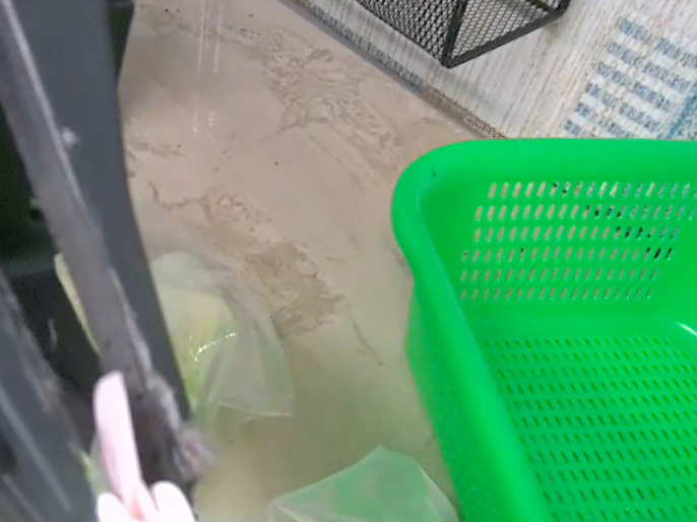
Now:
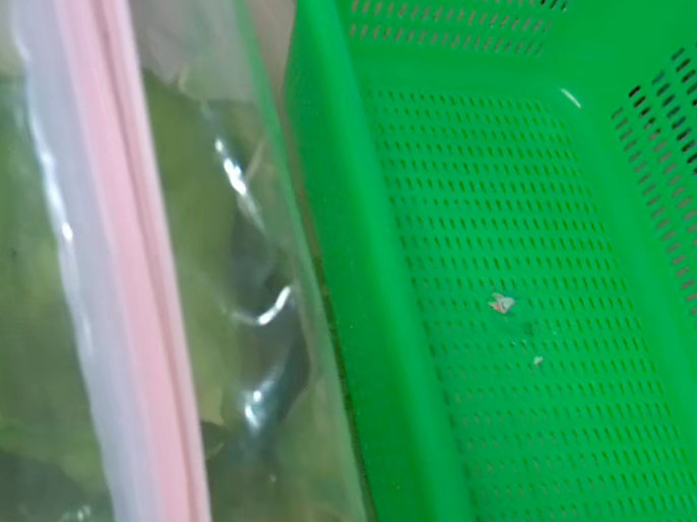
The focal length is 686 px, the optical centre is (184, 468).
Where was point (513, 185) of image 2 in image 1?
[644, 415]
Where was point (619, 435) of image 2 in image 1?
out of view
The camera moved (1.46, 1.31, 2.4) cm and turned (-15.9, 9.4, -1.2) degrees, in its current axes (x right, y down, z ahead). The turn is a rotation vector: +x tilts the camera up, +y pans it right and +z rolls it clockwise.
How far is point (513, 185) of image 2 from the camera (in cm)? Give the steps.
In image 1: (644, 415)
Lens distortion: small, but non-square pixels can throw off triangulation
Depth ~ 39.5 cm
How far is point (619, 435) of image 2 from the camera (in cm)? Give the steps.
In image 1: out of view, so can't triangulate
Depth ~ 35.7 cm
